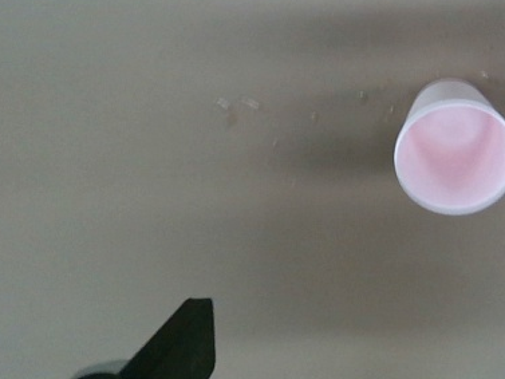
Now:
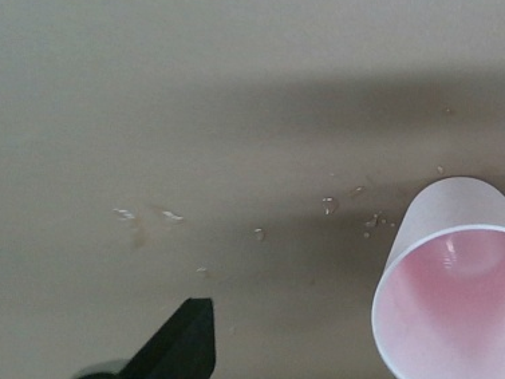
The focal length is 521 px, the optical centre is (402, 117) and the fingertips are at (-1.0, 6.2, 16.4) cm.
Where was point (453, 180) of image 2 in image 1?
[445, 80]
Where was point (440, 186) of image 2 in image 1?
[436, 84]
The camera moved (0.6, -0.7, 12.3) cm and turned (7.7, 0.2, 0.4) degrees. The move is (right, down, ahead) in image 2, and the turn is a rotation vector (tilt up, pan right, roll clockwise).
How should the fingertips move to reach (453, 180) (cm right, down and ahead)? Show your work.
Same point in image 1: (445, 80)
Lens distortion: small
Without the rotation = (445, 80) rotated by (-7.7, -0.2, -0.4) degrees = (443, 150)
Shift in y = 150 - 180 = -30 px
Pixels from centre = 150 - 117 = 33 px
Depth = (focal length * move down - pixels from centre * move ahead) / shift = (521 * (-0.7) - 33 * 12.3) / (-30) = (-364.7 - 405.9) / (-30) = -770.6 / (-30) = 25.7 cm
Right of the camera = (x - centre x) * depth / focal length = (453 - 402) * 25.7 / 521 = 2.5 cm
Down from the camera = (y - centre y) * depth / focal length = (180 - 117) * 25.7 / 521 = 3.1 cm
Offset = (right, down, depth) - fingertips = (2.5, 3.1, 25.7) - (-1.0, 6.2, 16.4) = (3.5, -3.1, 9.3) cm
Between the fingers? no
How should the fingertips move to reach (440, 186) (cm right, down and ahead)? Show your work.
Same point in image 1: (436, 84)
Lens distortion: small
Without the rotation = (436, 84) rotated by (-7.7, -0.2, -0.4) degrees = (434, 154)
Shift in y = 154 - 186 = -32 px
Pixels from centre = 154 - 117 = 37 px
Depth = (focal length * move down - pixels from centre * move ahead) / shift = (521 * (-0.7) - 37 * 12.3) / (-32) = (-364.7 - 455.1) / (-32) = -819.8 / (-32) = 25.6 cm
Right of the camera = (x - centre x) * depth / focal length = (440 - 402) * 25.6 / 521 = 1.9 cm
Down from the camera = (y - centre y) * depth / focal length = (186 - 117) * 25.6 / 521 = 3.4 cm
Offset = (right, down, depth) - fingertips = (1.9, 3.4, 25.6) - (-1.0, 6.2, 16.4) = (2.9, -2.8, 9.2) cm
Between the fingers? no
